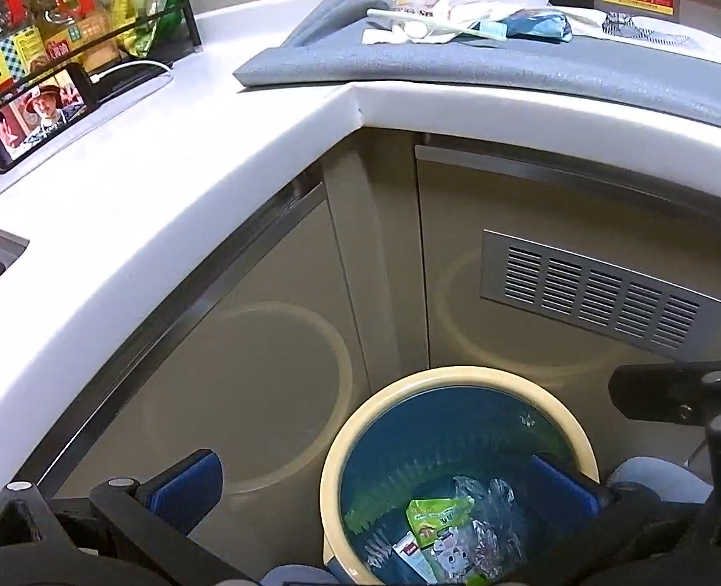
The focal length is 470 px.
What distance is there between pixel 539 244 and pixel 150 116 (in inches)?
15.20

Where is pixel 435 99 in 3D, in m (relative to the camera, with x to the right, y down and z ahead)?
(0.054, -0.144, 0.327)

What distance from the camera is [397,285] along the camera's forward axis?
52.1cm

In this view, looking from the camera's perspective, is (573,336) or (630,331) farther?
(573,336)

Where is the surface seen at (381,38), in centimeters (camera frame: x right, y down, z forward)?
(1.9, -25.9, 42.9)

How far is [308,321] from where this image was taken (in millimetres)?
406

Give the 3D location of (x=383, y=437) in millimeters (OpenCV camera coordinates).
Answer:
(27, 172, 545)

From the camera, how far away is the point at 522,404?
505mm

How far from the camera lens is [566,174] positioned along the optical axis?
0.33 meters

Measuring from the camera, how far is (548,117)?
290mm

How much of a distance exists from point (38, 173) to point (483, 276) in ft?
1.51

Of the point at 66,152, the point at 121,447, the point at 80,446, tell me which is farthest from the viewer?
the point at 66,152

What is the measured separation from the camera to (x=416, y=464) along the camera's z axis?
0.63 m

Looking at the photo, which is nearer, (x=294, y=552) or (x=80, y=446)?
(x=80, y=446)

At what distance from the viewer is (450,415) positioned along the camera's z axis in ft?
1.86

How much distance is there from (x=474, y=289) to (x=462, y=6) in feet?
1.00

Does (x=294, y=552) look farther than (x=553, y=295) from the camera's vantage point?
Yes

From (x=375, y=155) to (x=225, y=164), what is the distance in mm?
173

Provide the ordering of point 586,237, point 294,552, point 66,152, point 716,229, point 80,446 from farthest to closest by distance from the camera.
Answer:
point 294,552
point 66,152
point 586,237
point 716,229
point 80,446

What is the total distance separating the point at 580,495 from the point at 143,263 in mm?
223

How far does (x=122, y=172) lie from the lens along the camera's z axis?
312 mm

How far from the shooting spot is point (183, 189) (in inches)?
10.35

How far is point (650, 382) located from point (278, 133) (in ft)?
0.87
